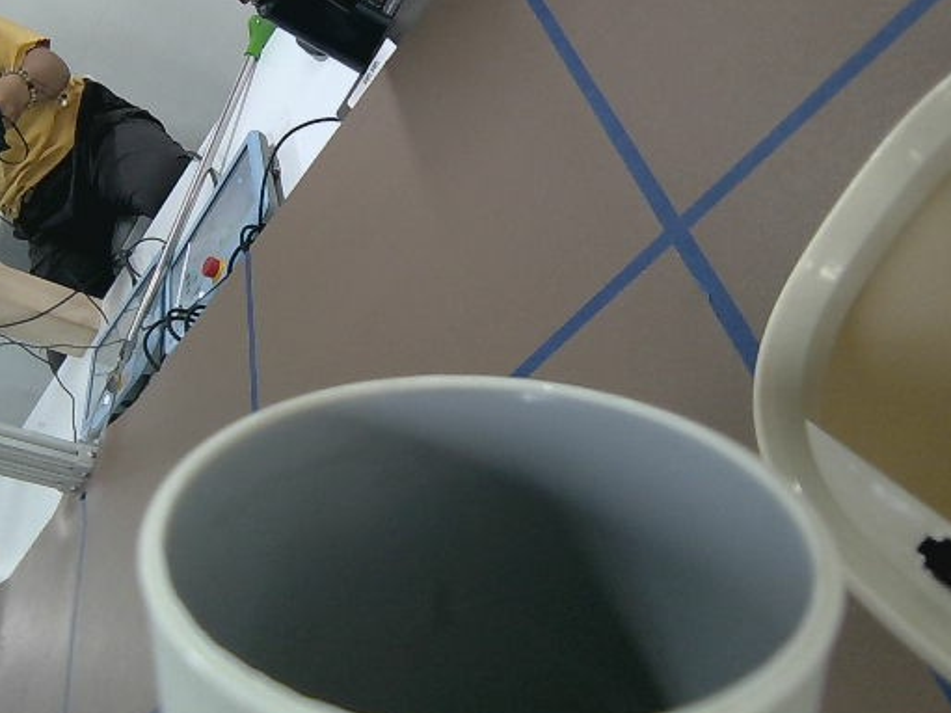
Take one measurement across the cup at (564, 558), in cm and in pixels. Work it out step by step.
True size ≈ 8.5 cm
Edge pixels: (138, 558), (834, 558)
Apparent size = 834 - 138 = 696 px
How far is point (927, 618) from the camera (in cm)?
16.3
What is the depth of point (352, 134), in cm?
78.9
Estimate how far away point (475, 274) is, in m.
0.549
